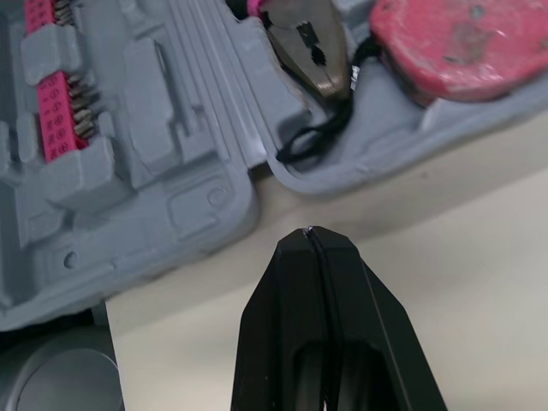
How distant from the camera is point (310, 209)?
5.15 inches

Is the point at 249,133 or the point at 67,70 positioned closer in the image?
the point at 249,133

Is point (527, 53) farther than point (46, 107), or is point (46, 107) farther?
point (46, 107)

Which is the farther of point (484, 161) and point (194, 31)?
point (194, 31)

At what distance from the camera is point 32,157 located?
0.153 metres

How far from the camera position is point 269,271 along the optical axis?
0.245ft

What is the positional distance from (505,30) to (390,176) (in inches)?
2.33

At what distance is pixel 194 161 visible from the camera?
137mm

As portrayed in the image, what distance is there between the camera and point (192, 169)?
0.463 feet

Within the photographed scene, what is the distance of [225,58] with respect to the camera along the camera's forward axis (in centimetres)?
13.8

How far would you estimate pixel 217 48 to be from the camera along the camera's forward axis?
0.463 feet

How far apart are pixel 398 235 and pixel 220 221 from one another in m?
0.066

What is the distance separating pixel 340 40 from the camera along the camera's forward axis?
0.128m

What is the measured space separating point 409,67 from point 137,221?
4.80 inches

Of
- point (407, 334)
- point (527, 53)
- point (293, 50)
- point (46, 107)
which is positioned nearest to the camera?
point (407, 334)

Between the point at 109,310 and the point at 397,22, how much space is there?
16.1 cm

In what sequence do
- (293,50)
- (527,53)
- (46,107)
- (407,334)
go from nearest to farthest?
(407,334) < (527,53) < (293,50) < (46,107)

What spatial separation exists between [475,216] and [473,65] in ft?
0.171

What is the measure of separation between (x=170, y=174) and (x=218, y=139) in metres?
0.028

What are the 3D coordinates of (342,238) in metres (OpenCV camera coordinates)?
(0.017, 0.008, 0.085)

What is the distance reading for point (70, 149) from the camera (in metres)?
0.146

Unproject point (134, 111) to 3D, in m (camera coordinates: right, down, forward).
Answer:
(-0.059, -0.040, 0.141)

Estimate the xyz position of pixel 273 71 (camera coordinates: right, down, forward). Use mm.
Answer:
(0, -52, 130)
